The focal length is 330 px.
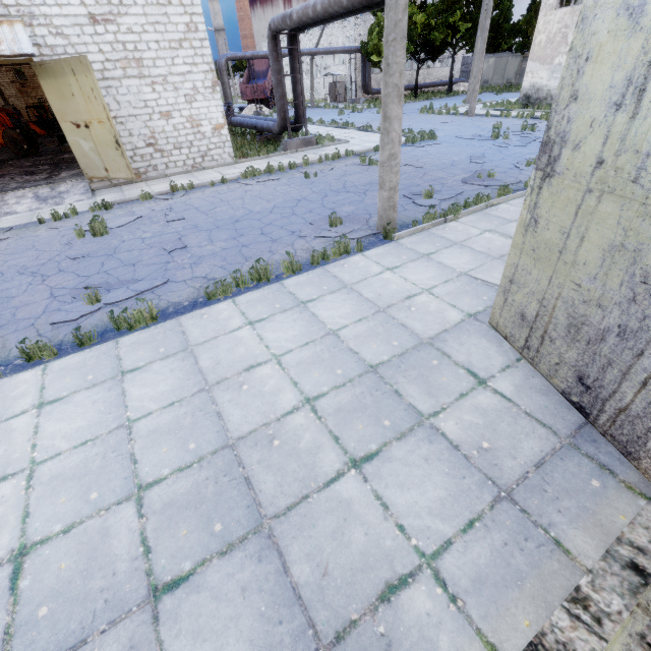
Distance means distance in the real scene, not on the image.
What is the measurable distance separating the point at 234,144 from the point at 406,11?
1583 cm

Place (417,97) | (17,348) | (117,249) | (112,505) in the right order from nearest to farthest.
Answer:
(112,505) < (17,348) < (117,249) < (417,97)

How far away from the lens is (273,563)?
108 inches

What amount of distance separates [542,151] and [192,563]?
5.20 metres

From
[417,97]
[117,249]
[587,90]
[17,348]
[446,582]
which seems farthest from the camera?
[417,97]

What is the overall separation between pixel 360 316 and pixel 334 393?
167cm

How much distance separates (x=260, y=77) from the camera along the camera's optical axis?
4191cm

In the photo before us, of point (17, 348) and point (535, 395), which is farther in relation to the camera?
point (17, 348)

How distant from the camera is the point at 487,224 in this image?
26.5ft

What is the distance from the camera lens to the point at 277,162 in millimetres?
15766

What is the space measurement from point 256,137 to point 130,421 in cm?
2066

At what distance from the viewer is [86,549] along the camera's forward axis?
9.62 feet

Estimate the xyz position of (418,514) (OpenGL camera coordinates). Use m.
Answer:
(0.85, -1.72, -2.97)

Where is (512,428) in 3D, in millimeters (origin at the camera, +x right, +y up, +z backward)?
(2057, -1138, -3588)

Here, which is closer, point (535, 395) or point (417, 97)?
point (535, 395)

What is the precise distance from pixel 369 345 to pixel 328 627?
317cm

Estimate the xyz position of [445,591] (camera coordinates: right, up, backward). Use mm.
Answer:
(927, -2064, -2525)

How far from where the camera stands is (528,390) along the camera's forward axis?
3.99m

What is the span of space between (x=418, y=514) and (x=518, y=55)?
55.3m

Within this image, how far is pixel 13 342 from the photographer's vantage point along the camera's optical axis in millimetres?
5539

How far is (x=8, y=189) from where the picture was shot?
13.2 metres

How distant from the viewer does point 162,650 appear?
2.37 metres

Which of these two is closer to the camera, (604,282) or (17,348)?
(604,282)
